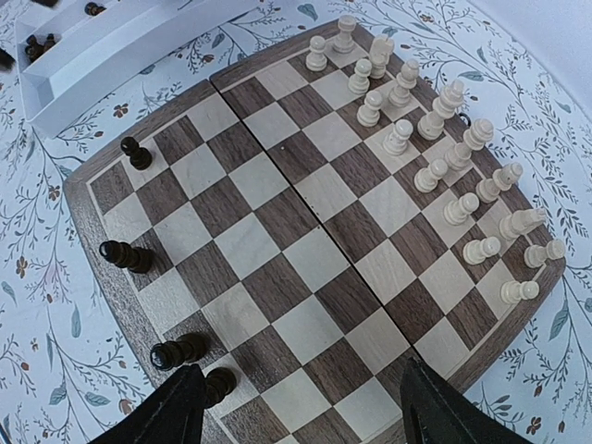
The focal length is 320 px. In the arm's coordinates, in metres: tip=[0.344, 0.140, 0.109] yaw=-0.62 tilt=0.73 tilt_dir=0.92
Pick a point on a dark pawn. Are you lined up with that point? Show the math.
Dark pawn: pixel (141, 157)
Where the gripper would land, going straight down: (298, 352)
Gap right in the picture ≈ -0.102 m
Gap up in the picture ≈ 0.121 m
Picture right, in the arm's axes = (cos(yaw), sin(yaw)) = (cos(-0.62), sin(-0.62)) = (0.814, -0.581)
Picture up, in the arm's axes = (-sin(yaw), cos(yaw)) = (0.581, 0.814)
Move = gap right · picture right + gap up · picture up = -0.102 · (0.814, -0.581) + 0.121 · (0.581, 0.814) = (-0.013, 0.158) m
Goal = tip + move = (0.344, 0.140) + (-0.013, 0.158) = (0.331, 0.298) m
Length of the move = √((-0.013)² + 0.158²) = 0.159 m
Lined up (within 0.02 m)? 0.159 ≥ 0.02, so no
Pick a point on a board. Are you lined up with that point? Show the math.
Board: pixel (292, 236)
Where the gripper would land, going straight down: (298, 352)
Gap right in the picture ≈ -0.002 m
Gap up in the picture ≈ 0.068 m
Picture right, in the arm's axes = (cos(yaw), sin(yaw)) = (cos(-0.62), sin(-0.62)) = (0.814, -0.581)
Picture up, in the arm's axes = (-sin(yaw), cos(yaw)) = (0.581, 0.814)
Move = gap right · picture right + gap up · picture up = -0.002 · (0.814, -0.581) + 0.068 · (0.581, 0.814) = (0.038, 0.057) m
Goal = tip + move = (0.344, 0.140) + (0.038, 0.057) = (0.382, 0.197) m
Length of the move = √(0.038² + 0.057²) = 0.069 m
Lined up (within 0.02 m)? 0.069 ≥ 0.02, so no
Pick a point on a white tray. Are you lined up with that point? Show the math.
White tray: pixel (102, 50)
Where the gripper would land, going straight down: (298, 352)
Gap right in the picture ≈ -0.209 m
Gap up in the picture ≈ 0.284 m
Picture right, in the arm's axes = (cos(yaw), sin(yaw)) = (cos(-0.62), sin(-0.62)) = (0.814, -0.581)
Picture up, in the arm's axes = (-sin(yaw), cos(yaw)) = (0.581, 0.814)
Move = gap right · picture right + gap up · picture up = -0.209 · (0.814, -0.581) + 0.284 · (0.581, 0.814) = (-0.005, 0.353) m
Goal = tip + move = (0.344, 0.140) + (-0.005, 0.353) = (0.339, 0.493) m
Length of the move = √((-0.005)² + 0.353²) = 0.353 m
Lined up (within 0.02 m)? 0.353 ≥ 0.02, so no
